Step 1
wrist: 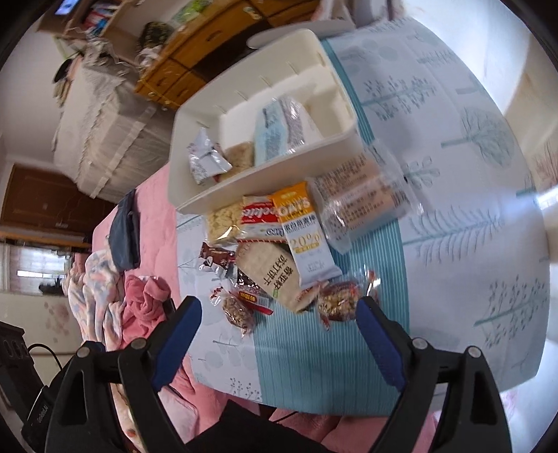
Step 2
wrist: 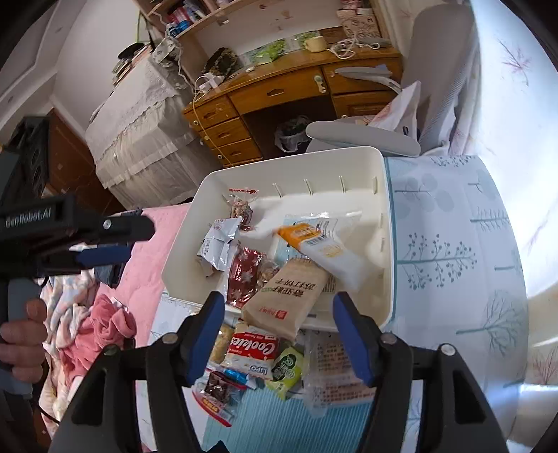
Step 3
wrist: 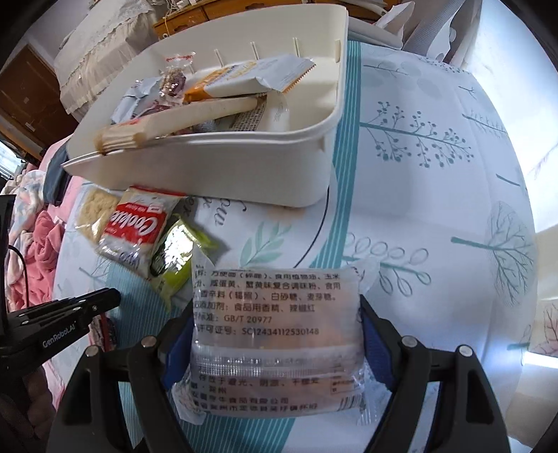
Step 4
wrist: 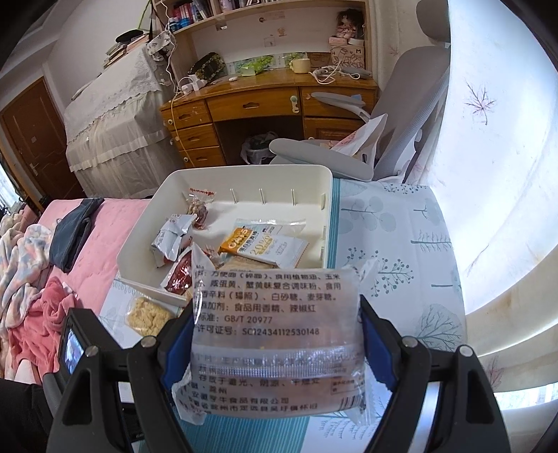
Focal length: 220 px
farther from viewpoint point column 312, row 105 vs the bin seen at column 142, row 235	point column 312, row 105
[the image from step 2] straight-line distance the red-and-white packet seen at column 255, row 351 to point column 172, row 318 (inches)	8.3
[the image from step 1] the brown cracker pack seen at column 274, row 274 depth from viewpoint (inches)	10.8
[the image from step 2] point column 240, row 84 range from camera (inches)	34.8
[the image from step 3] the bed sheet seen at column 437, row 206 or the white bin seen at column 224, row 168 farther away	bed sheet
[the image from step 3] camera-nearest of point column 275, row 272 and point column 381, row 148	point column 275, row 272
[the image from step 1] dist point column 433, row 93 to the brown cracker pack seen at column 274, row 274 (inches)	13.8
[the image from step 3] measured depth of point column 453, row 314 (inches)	4.4
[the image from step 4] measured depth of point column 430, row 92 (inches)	11.0
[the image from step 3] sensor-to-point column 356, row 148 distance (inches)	6.7
